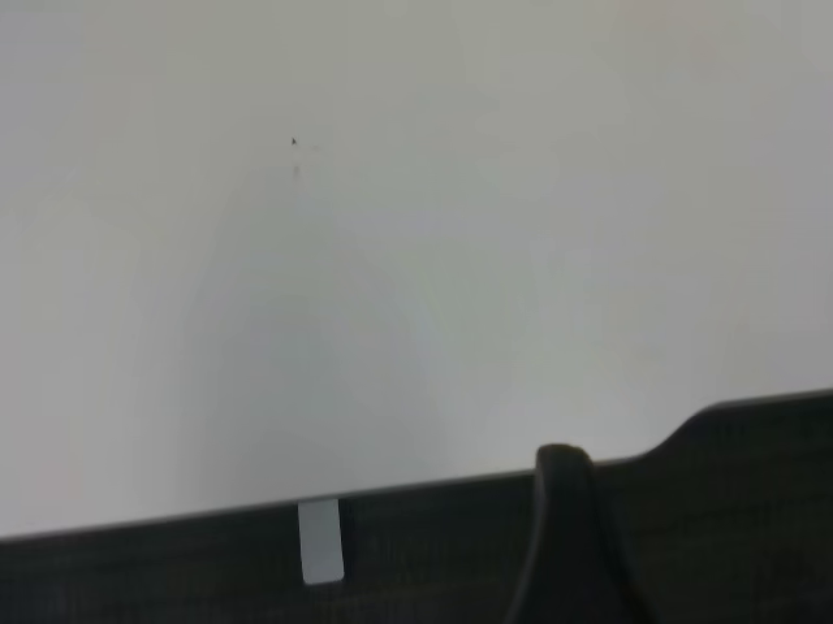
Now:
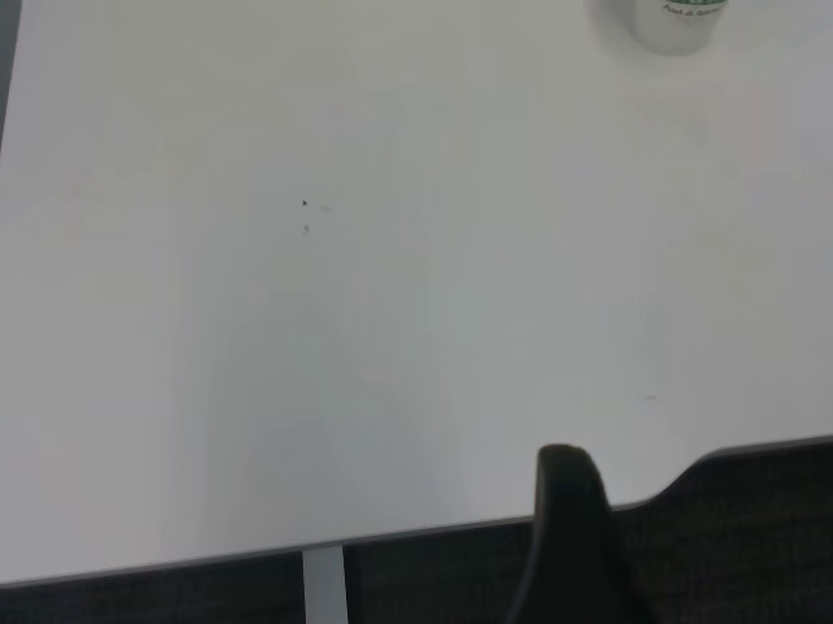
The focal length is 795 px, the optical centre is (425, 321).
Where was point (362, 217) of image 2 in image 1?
[355, 161]
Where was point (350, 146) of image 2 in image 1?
[343, 83]
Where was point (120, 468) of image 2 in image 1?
[110, 420]
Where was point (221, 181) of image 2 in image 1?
[208, 120]
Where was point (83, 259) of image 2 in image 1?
[66, 203]
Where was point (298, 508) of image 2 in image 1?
[292, 462]
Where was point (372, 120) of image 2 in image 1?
[366, 55]
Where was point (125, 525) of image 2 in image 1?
[117, 478]
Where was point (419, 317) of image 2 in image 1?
[415, 267]
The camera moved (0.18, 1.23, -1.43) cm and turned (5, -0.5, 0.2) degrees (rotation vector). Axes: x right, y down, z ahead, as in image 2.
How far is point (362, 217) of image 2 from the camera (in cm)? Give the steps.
Match in image 1: (355, 161)
Lens distortion: small
With the camera's turn undone = (355, 161) rotated by (-5, 0.5, -0.2) degrees = (362, 232)
Shift in y = 232 - 217 = 15 px
Pixels from centre = 232 - 321 = -89 px
Depth = (focal length * move down - pixels from centre * move ahead) / shift = (795 * 1.23 - (-89) * (-1.43)) / 15 = (977.85 - 127.27) / 15 = 850.58 / 15 = 56.7 cm
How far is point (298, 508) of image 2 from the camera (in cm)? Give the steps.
Match in image 1: (292, 462)
Lens distortion: small
With the camera's turn undone = (292, 462) rotated by (-5, 0.5, -0.2) degrees = (297, 535)
Shift in y = 535 - 508 = 27 px
Pixels from centre = 535 - 321 = 214 px
Depth = (focal length * move down - pixels from centre * move ahead) / shift = (795 * 1.23 - 214 * (-1.43)) / 27 = (977.85 - (-306.02)) / 27 = 1283.87 / 27 = 47.6 cm
